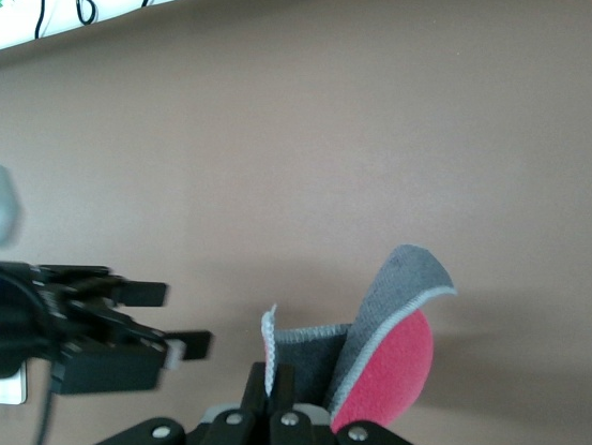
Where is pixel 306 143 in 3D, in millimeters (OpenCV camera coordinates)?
(15, -106, 559)

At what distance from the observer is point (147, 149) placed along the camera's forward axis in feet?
2.192

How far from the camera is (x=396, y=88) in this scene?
518 millimetres

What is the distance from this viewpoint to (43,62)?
2.585ft

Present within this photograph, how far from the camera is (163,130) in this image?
25.93 inches

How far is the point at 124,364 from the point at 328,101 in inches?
15.91

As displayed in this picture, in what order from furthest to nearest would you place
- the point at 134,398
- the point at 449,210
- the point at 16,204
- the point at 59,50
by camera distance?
1. the point at 59,50
2. the point at 134,398
3. the point at 449,210
4. the point at 16,204

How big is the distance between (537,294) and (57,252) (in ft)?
2.430

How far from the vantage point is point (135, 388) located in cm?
29.5

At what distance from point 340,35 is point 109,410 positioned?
660mm

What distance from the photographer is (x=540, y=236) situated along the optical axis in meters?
0.440

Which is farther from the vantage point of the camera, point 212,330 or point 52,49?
point 52,49

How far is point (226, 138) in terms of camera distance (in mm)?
610

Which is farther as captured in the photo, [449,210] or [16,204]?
[449,210]

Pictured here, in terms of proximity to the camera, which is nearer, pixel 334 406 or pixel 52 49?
pixel 334 406

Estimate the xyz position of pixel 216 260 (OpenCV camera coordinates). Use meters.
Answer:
(-0.114, 0.054, 0.598)

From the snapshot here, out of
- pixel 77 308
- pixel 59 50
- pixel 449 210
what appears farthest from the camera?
pixel 59 50

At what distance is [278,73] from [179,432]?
21.47 inches

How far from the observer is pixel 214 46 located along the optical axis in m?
0.634

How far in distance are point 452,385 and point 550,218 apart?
0.213m

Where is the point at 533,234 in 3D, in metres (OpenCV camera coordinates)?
(0.258, 0.013, 0.442)

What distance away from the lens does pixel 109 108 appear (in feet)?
2.328

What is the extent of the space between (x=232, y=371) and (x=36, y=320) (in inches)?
13.21
